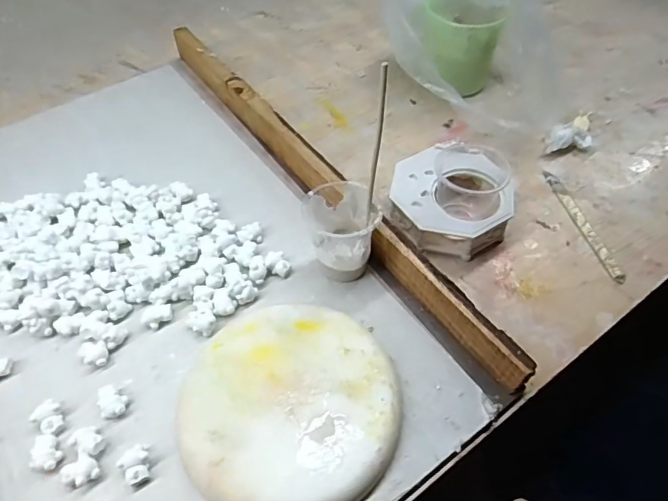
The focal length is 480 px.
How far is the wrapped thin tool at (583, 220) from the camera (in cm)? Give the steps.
Edge pixels: (548, 171), (622, 283)
True size across the view ≈ 13.5 cm
Apparent size = sqrt((622 - 548)^2 + (283 - 171)^2) = 134 px
Distance from the camera = focal length * true size / apparent size = 480 * 13.5 / 134 = 48.4 cm
